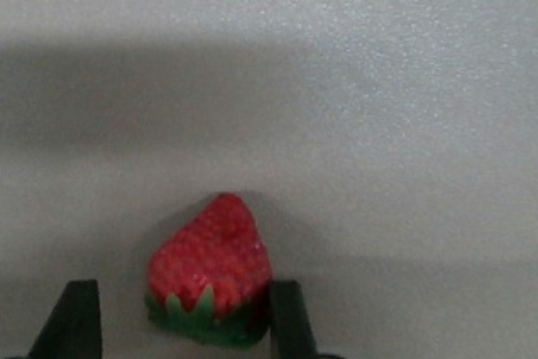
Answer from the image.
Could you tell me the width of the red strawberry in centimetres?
Edge to edge, the red strawberry spans 2.8 centimetres.

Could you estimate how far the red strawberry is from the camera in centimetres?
The estimated depth of the red strawberry from the camera is 14.5 centimetres.

